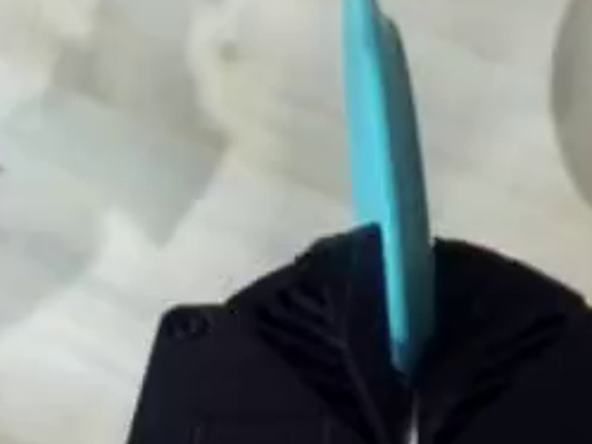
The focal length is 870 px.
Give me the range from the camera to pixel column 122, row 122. 49.3 centimeters
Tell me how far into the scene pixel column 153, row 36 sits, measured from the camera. 46.9 centimeters
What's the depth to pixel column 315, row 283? 16.3 centimeters
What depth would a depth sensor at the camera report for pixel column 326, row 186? 44.0 centimeters
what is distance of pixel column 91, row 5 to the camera 48.3 centimeters
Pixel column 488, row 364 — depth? 14.0 centimeters
